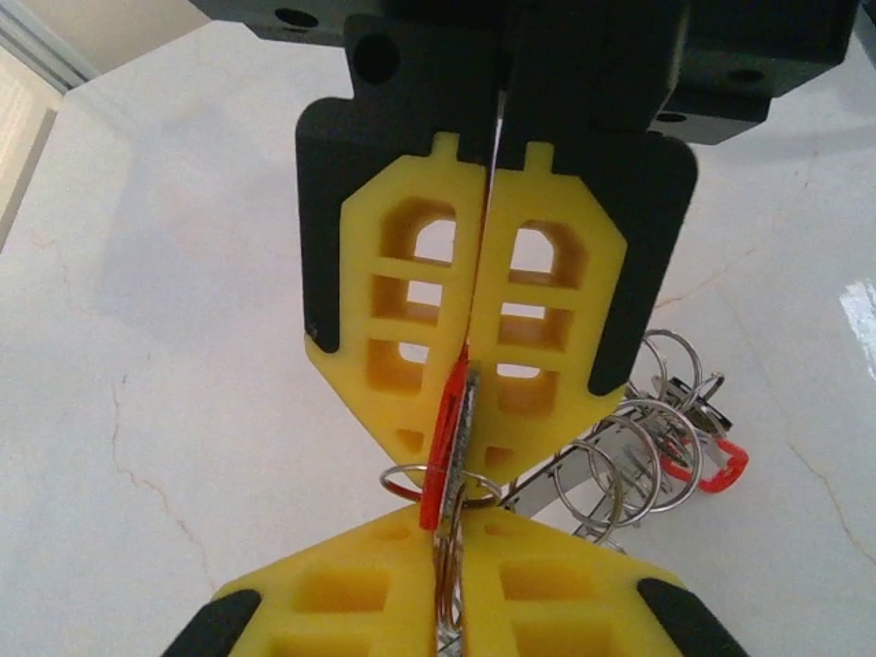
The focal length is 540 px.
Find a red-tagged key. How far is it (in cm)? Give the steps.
Position in the image: (455, 389)
Edge pixels: (425, 530), (460, 352)
Size in the image = √((460 - 425)² + (530 - 352)²) = 181 px
Actual size ≈ 2.7 cm
Depth = focal length · actual size / size in the image = 540 · 2.7 / 181 = 8.1 cm
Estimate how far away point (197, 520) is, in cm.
30.6
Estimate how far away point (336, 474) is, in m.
0.284
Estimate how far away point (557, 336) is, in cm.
8.4
